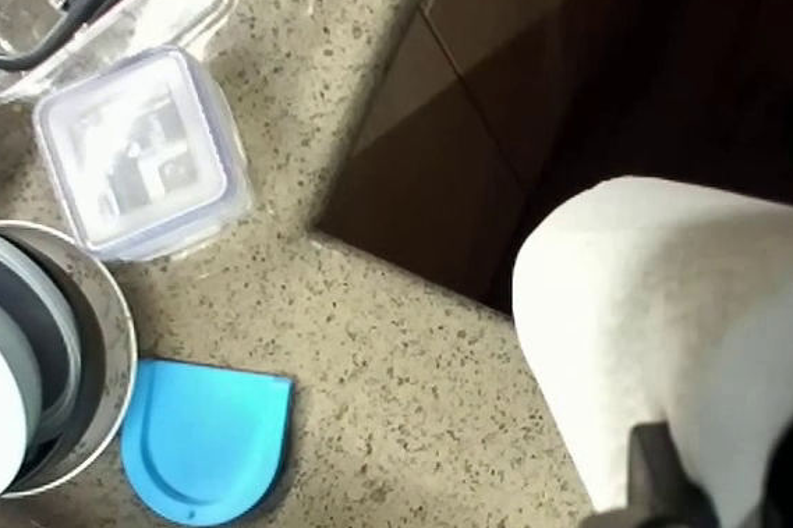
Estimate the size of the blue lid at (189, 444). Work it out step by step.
Real size ~ 10.8 cm
Edges: (123, 435), (283, 457)
Size in the image = sqrt((283 - 123)**2 + (457 - 435)**2) = 162 px
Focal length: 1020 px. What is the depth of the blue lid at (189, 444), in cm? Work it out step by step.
Depth = focal length * real size / size in the image = 1020 * 10.8 / 162 = 68.0 cm
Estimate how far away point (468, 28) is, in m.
0.866
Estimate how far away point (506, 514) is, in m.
0.641
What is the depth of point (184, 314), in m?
0.671
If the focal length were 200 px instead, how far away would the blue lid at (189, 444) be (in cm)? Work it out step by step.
Depth = focal length * real size / size in the image = 200 * 10.8 / 162 = 13.3 cm
